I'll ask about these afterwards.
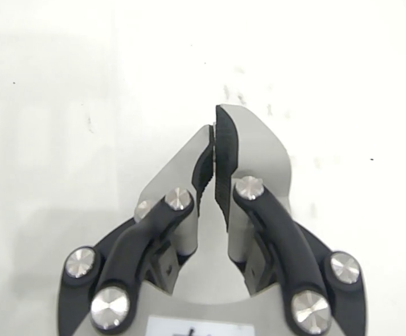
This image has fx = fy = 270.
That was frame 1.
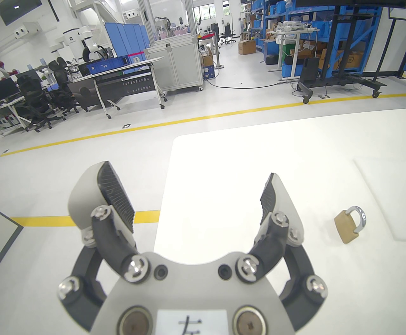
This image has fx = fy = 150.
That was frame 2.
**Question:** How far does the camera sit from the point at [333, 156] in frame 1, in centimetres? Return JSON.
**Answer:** {"estimate_cm": 16.3}

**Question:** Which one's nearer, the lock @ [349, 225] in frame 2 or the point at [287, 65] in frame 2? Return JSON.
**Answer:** {"estimate": "lock @ [349, 225] in frame 2"}

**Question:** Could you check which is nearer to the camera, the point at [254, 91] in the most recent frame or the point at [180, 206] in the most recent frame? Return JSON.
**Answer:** {"estimate": "point at [180, 206] in the most recent frame"}

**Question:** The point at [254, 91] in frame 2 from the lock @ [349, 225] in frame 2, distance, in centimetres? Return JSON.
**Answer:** {"estimate_cm": 274.2}

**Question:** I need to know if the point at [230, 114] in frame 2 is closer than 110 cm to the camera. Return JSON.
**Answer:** {"estimate": false}

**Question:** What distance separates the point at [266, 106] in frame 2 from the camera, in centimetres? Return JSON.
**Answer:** {"estimate_cm": 205.4}

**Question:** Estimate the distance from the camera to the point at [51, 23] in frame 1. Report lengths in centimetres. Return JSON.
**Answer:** {"estimate_cm": 14.5}

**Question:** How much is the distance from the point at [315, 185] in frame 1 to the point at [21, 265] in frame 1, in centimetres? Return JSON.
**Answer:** {"estimate_cm": 15.7}

